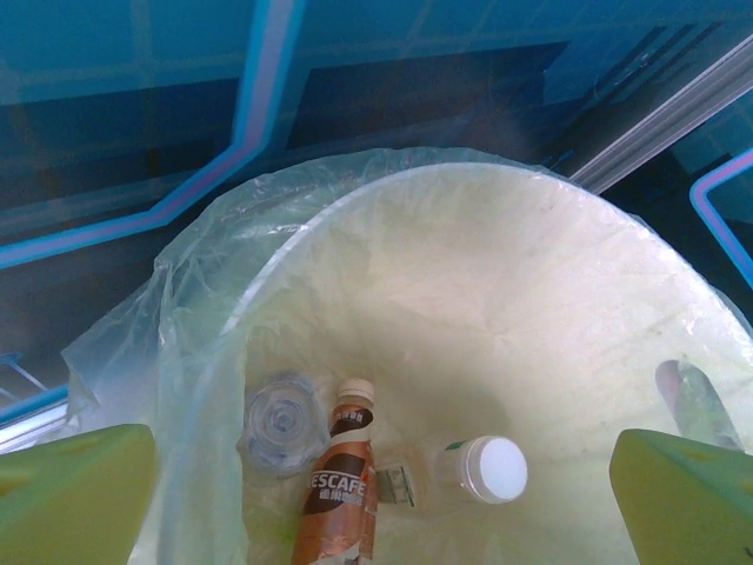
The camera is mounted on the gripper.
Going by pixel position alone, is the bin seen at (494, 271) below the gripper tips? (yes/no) no
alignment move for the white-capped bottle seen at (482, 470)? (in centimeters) right: 6.3 centimeters, down: 16.1 centimeters
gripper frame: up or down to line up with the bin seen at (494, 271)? down
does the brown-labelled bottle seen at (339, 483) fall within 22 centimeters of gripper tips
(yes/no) no
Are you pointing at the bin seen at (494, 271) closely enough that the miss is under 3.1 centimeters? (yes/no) no
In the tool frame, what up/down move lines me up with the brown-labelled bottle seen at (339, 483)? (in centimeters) down: 22.6 centimeters
